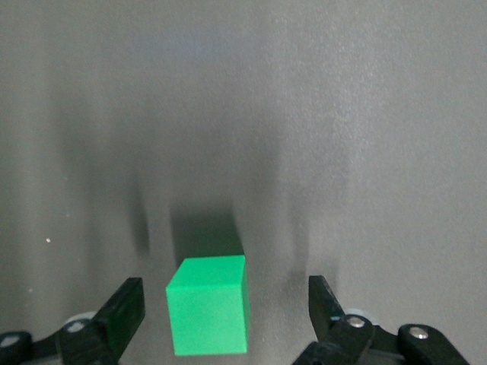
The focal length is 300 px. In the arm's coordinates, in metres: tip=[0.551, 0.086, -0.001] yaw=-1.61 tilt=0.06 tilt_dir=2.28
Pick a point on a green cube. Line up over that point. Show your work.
Green cube: at (208, 303)
Spot straight below the gripper: (227, 297)
Gap right in the image ≈ -0.006 m
Gap up in the image ≈ 0.013 m (measured parallel to the ground, though from here the point appears below the landing spot)
Image right, in the arm's axes = (cos(yaw), sin(yaw)) = (cos(-1.61), sin(-1.61)) = (-0.039, -0.999)
Image up, in the arm's axes = (-sin(yaw), cos(yaw)) = (0.999, -0.039)
Move = gap right · image right + gap up · image up = -0.006 · (-0.039, -0.999) + 0.013 · (0.999, -0.039) = (0.013, 0.005) m
Target = tip + move = (0.551, 0.086) + (0.013, 0.005) = (0.564, 0.091) m
Distance to move = √(0.013² + 0.005²) = 0.014 m
Lined up before the move (within 0.02 m)? 0.014 < 0.02, so yes
